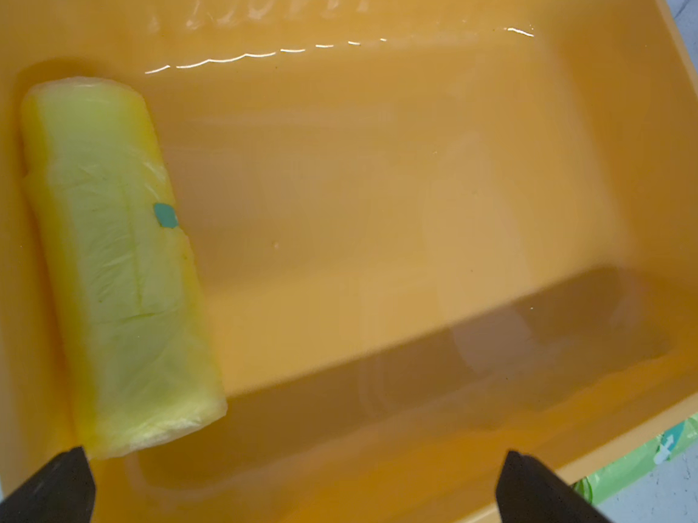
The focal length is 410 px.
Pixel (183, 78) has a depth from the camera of 21.4 centimetres.
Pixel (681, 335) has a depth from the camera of 25.7 centimetres.
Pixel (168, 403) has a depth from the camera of 14.4 centimetres.
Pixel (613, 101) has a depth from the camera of 27.8 centimetres.
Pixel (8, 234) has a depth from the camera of 13.2 centimetres.
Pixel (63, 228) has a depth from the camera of 14.5 centimetres.
